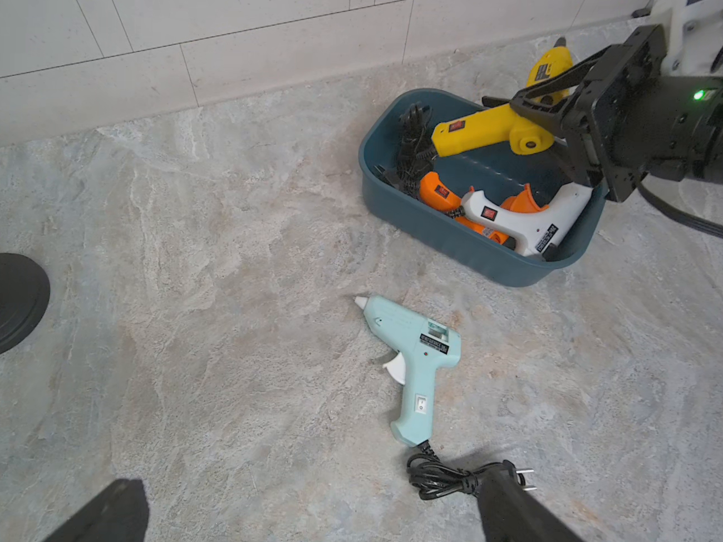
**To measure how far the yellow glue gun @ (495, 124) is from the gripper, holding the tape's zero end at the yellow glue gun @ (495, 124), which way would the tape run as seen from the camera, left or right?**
left

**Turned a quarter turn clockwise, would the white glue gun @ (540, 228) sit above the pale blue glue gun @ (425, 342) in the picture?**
no

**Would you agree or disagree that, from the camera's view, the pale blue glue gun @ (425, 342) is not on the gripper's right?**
disagree

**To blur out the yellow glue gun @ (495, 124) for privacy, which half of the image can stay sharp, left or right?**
left

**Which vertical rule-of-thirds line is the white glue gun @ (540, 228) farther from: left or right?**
left

